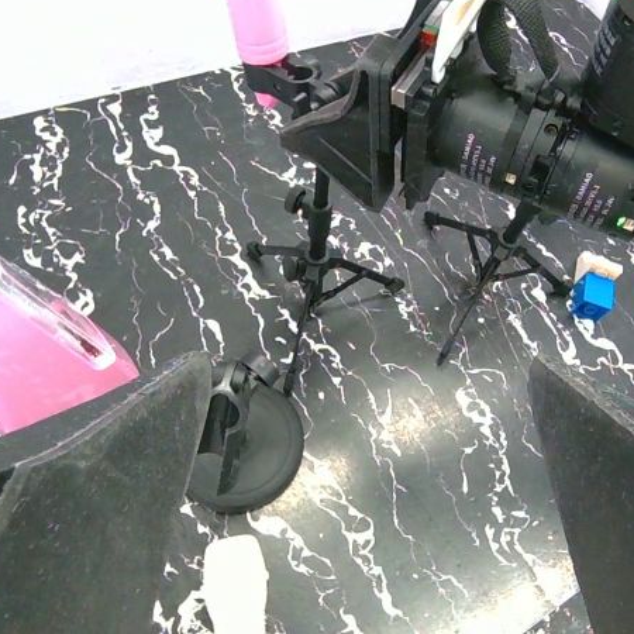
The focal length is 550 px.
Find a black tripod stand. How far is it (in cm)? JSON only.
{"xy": [506, 247], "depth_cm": 55.9}
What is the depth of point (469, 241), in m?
0.63
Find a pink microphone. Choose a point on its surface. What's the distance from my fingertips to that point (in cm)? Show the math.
Where the fingertips would meet: pixel (368, 368), depth ≈ 14.9 cm
Pink microphone: pixel (255, 17), depth ≈ 31.2 cm
Forward = object depth - fingertip depth = 31.2 - 14.9 = 16.3 cm
Right of the fingertips ≈ -6.6 cm
Down from the fingertips ≈ -17.9 cm
Distance = √(forward² + right² + down²) = √(16.3² + (-6.6)² + (-17.9)²) = 25.1 cm
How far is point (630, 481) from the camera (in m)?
0.09
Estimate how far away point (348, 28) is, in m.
0.76
